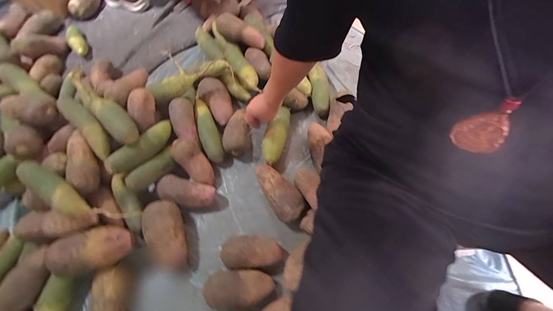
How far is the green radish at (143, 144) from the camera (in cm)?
66.5
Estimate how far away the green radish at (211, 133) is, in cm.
74.9
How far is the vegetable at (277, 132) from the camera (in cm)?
73.8
